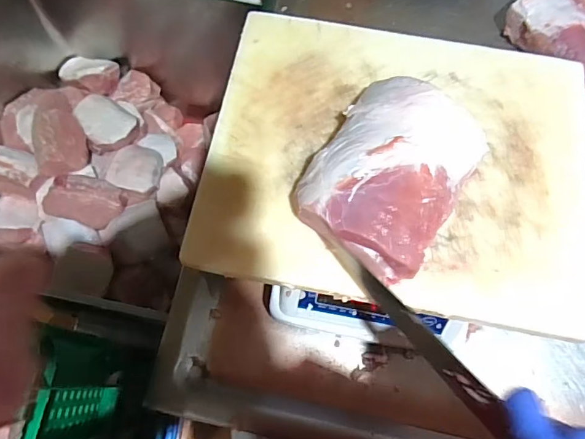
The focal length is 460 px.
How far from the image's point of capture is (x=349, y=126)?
43.3 cm

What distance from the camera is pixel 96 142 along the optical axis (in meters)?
1.100

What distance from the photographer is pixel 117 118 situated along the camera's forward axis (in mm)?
1108

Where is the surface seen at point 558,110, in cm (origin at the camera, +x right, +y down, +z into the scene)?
(27.6, -11.3, 47.9)

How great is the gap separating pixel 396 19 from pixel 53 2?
2.707 feet

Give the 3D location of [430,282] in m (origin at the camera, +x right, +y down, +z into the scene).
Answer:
(0.126, 0.058, 0.419)

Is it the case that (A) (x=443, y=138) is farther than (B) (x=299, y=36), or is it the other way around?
(B) (x=299, y=36)

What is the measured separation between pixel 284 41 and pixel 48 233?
80.7 centimetres

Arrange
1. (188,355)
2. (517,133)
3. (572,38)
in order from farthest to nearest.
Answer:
1. (572,38)
2. (188,355)
3. (517,133)

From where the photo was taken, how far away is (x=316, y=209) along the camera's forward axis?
39.2cm

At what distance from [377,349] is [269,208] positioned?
0.246m

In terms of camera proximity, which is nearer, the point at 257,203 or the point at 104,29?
the point at 257,203

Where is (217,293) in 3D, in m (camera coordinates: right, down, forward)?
(-0.095, 0.094, 0.577)

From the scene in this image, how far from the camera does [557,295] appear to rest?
419 millimetres

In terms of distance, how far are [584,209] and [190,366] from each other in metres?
0.453

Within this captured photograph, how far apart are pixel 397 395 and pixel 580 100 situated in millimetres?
388

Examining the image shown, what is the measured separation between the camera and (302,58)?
1.661 ft

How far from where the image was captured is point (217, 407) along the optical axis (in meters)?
0.536

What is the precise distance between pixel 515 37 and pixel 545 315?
1.681 feet

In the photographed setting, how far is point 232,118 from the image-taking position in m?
0.477

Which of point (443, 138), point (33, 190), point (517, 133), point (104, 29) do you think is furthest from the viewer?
point (104, 29)

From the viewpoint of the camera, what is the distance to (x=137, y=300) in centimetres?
102.3

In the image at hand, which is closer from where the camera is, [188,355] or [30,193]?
[188,355]
